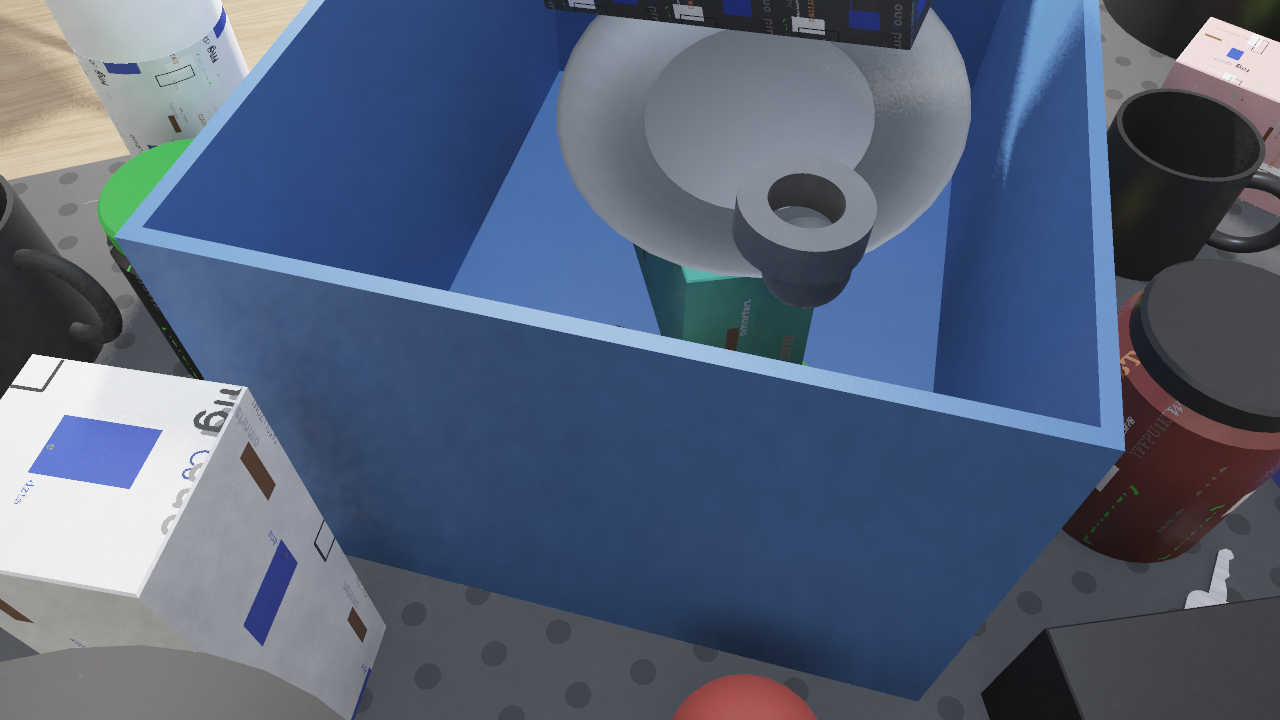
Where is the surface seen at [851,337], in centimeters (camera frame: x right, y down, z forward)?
(12.3, -1.3, 54.2)

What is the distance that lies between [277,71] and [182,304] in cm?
9.6

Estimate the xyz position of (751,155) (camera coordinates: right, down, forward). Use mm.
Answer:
(56, -104, 471)

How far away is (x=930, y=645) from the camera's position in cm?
37.1

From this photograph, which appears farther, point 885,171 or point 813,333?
point 813,333

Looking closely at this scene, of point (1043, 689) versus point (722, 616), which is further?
point (722, 616)

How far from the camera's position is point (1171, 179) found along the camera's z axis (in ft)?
1.686

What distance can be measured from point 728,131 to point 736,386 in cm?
24.7

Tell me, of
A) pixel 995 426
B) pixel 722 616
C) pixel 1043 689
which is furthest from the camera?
pixel 722 616

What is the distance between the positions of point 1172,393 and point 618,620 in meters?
0.257

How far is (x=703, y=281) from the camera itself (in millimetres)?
429

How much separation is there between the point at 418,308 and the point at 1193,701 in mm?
310

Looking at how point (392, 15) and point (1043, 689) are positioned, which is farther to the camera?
point (392, 15)

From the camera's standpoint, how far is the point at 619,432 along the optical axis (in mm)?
303

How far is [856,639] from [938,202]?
0.331 m

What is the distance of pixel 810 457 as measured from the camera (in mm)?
286

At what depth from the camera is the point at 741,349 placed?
46.6cm

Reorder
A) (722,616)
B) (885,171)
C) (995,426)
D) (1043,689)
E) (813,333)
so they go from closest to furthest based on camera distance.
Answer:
(995,426), (1043,689), (722,616), (885,171), (813,333)

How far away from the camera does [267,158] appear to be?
13.73 inches

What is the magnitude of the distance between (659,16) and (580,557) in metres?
0.276

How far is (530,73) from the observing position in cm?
62.5

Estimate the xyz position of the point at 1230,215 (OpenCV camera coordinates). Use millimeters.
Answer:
(386, -94, 608)

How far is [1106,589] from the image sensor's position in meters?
0.454
